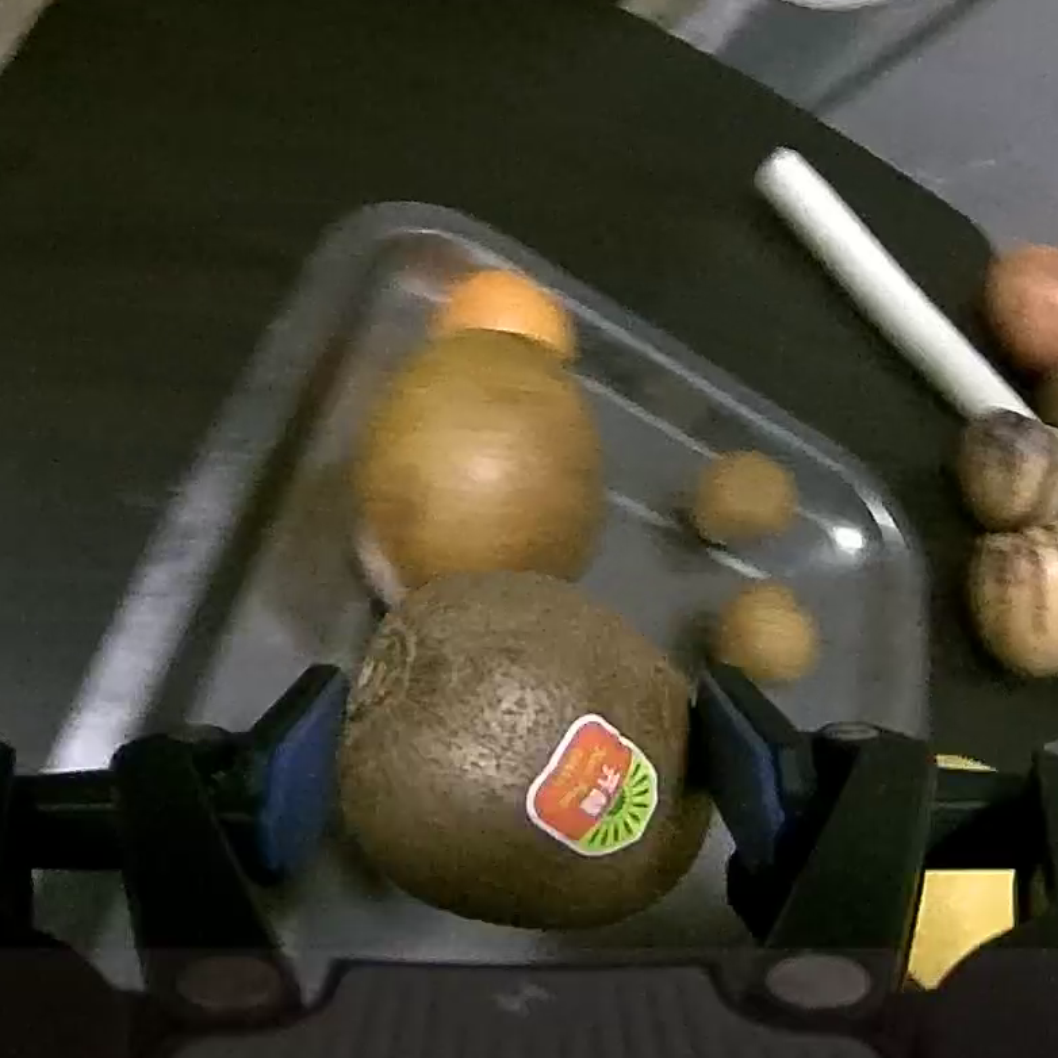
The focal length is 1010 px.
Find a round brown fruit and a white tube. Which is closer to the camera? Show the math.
Round brown fruit: at (480, 464), depth ≈ 19.3 cm
White tube: at (870, 275), depth ≈ 38.3 cm
Depths: 19.3 < 38.3
Closer: round brown fruit
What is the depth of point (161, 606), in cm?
17.7
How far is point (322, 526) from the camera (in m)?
0.223
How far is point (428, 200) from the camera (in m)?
0.299
